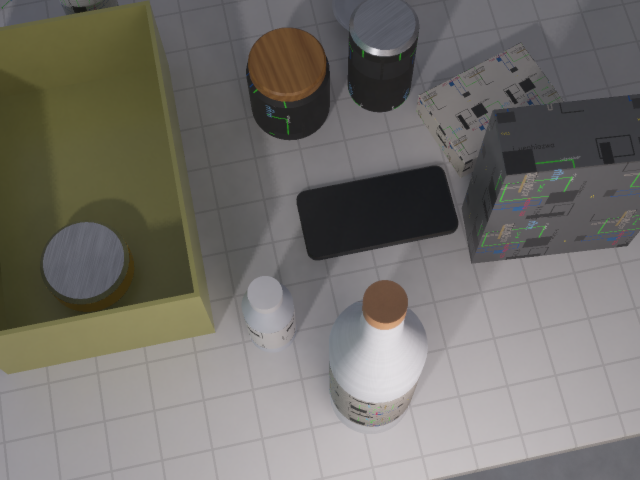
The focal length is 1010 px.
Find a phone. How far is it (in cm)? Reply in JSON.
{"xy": [376, 212], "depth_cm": 100.6}
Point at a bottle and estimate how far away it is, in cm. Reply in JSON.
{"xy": [375, 359], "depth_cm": 73.4}
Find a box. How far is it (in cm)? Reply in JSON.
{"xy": [555, 180], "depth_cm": 81.4}
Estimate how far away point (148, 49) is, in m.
1.034
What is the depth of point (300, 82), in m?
0.957
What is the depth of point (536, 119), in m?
0.811
